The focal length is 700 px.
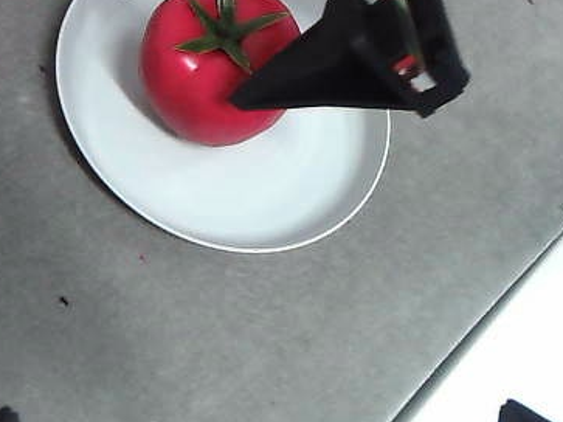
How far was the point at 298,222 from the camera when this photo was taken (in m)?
0.39

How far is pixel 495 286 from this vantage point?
42.5 centimetres

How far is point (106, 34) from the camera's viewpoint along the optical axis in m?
0.38

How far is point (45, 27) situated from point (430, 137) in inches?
9.23

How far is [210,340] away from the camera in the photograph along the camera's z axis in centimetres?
34.8

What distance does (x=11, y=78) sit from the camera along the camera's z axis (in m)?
0.36

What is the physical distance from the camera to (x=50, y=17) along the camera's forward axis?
0.38m

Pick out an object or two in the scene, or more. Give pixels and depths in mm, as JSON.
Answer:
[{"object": "plate", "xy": [219, 200], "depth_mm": 375}]

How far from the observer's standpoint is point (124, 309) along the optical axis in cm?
33.8

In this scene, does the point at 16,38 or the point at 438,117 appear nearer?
the point at 16,38

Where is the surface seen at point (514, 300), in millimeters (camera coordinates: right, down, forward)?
(140, 54, 426)

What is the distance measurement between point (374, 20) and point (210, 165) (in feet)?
0.40

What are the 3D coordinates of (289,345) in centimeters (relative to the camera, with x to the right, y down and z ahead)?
(0.4, 7.0, 36.3)

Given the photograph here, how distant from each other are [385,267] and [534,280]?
0.338 feet

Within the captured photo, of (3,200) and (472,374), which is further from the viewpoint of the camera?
(472,374)

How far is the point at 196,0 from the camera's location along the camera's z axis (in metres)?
0.34

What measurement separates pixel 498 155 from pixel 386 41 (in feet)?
0.62

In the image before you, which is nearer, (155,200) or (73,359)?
(73,359)
